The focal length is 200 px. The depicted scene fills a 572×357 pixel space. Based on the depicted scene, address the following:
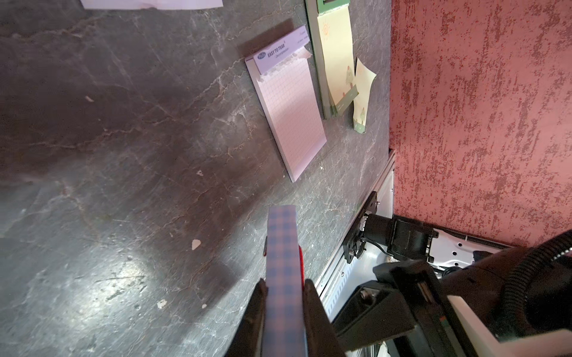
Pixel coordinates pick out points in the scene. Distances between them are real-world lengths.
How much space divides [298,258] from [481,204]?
2.591 feet

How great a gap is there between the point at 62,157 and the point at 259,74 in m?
0.15

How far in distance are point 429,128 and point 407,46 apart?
22.7 centimetres

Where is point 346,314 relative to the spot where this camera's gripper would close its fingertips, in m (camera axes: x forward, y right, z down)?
(0.071, 0.051, 0.056)

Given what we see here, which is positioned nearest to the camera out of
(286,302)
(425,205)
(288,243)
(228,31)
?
(286,302)

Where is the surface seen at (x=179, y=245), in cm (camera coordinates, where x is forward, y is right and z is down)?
(16.8, -8.7, 5.4)

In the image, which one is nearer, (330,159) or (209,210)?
(209,210)

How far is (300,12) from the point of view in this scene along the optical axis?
23.9 centimetres

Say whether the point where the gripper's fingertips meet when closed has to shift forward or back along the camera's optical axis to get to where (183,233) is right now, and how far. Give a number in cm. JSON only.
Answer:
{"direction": "forward", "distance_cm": 7.4}

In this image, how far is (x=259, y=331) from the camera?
6.4cm

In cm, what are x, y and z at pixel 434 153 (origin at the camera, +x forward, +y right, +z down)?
(62.3, 46.6, -7.0)

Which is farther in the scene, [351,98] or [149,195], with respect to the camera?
[351,98]

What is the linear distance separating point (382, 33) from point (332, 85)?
28.2 cm

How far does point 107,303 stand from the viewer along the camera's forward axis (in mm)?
136

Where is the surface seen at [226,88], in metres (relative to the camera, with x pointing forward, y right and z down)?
(0.180, -0.051, -0.074)

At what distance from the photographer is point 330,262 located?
0.41 metres

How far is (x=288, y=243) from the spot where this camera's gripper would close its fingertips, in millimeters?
20

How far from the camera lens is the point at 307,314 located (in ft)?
0.23

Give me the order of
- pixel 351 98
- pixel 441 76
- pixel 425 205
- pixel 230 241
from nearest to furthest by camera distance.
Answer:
pixel 230 241 → pixel 351 98 → pixel 441 76 → pixel 425 205

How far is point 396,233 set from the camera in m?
0.43

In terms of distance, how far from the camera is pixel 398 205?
0.79 metres

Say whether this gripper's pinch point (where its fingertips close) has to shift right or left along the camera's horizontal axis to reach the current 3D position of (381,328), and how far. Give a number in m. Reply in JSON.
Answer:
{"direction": "right", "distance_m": 0.063}

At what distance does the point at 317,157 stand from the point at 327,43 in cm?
14.5

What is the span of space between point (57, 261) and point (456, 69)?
74.4 centimetres

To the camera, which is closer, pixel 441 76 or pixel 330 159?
pixel 330 159

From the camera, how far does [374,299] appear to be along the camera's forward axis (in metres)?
0.14

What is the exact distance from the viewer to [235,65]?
183 mm
